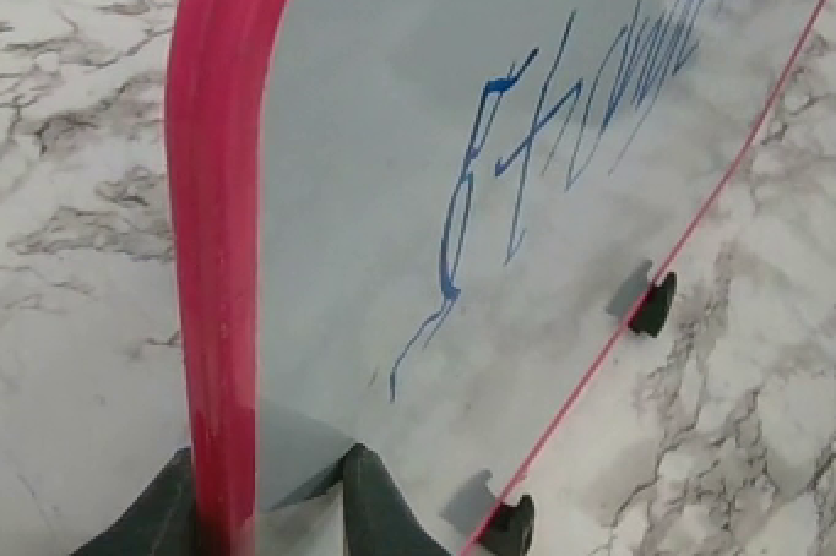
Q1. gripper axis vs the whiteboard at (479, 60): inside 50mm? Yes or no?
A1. No

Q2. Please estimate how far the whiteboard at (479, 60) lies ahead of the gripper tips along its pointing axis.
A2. Around 14mm

